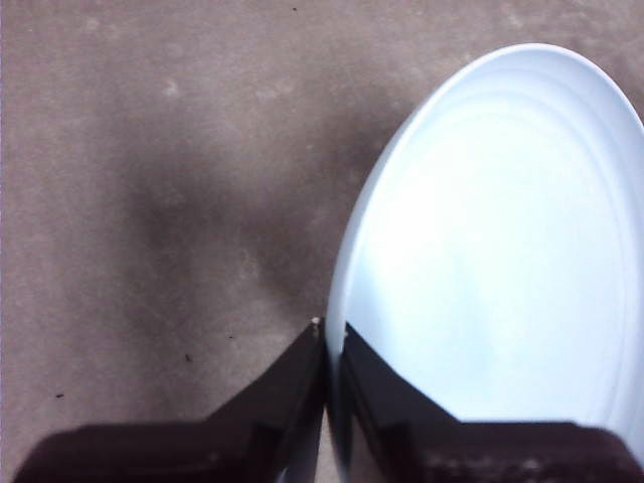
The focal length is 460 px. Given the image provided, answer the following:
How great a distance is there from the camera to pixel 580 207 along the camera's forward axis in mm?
216

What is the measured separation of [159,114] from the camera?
0.339m

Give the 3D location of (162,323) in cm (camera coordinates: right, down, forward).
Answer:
(-10.6, 5.1, 29.1)

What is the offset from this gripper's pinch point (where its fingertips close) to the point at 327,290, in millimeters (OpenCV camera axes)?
(-3, 3, 191)

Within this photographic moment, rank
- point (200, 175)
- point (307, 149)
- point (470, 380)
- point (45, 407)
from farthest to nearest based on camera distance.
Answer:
point (307, 149), point (200, 175), point (45, 407), point (470, 380)

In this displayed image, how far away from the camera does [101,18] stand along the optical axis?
1.171ft

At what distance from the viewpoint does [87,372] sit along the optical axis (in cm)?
27.4

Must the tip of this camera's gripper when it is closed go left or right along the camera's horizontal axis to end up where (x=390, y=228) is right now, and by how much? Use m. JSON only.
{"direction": "right", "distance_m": 0.020}

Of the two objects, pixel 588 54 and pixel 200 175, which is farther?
pixel 588 54

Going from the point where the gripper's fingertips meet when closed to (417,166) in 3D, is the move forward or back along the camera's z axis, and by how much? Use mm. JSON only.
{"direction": "forward", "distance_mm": 39}

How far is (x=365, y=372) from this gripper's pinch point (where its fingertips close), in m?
0.028

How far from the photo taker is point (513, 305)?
0.196 meters

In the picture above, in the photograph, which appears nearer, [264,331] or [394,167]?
[394,167]

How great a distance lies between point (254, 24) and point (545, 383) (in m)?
0.341

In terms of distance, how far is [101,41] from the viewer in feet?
1.148

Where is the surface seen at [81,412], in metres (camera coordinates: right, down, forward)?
(-0.145, 0.099, 0.267)

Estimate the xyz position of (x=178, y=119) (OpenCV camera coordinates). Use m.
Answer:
(-0.112, -0.091, 0.340)

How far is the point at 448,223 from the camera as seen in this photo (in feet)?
0.573

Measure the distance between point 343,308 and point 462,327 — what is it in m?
0.085

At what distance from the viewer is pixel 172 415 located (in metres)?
0.275

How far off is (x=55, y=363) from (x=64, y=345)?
0.037ft

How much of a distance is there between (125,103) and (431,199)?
26.6 centimetres

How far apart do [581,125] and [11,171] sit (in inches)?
13.32

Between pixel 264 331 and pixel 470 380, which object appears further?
pixel 264 331

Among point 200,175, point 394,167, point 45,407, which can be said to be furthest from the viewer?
point 200,175

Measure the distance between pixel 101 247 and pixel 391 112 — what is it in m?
0.241

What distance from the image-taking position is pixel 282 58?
0.375 meters
